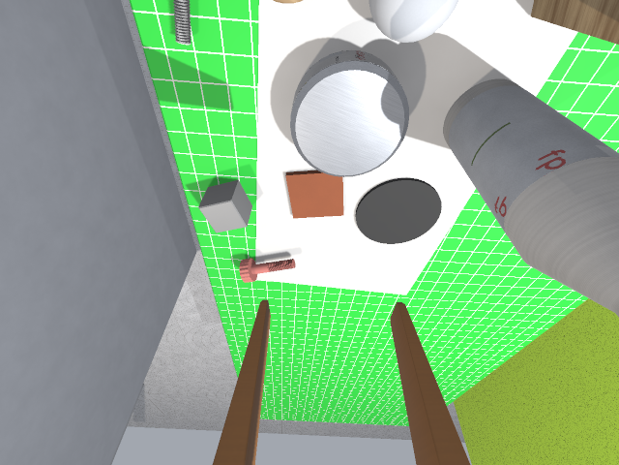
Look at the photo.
- the spot at pixel 157,84 depth estimate: 0.22 m
- the coaster at pixel 398,210 / the tile at pixel 314,194 distance: 0.09 m
- range delta the can at pixel 348,114 minus the bottle at pixel 543,184: 0.06 m
- camera-nearest of the bolt at pixel 252,269 and the spot at pixel 70,350: The bolt at pixel 252,269
- camera range to the block at pixel 226,206: 0.26 m
- the tile at pixel 314,194 depth: 0.28 m
- Distance (the can at pixel 348,114, the bottle at pixel 543,184): 0.12 m
- the coaster at pixel 398,210 or the spot at pixel 83,127 in front: The coaster at pixel 398,210
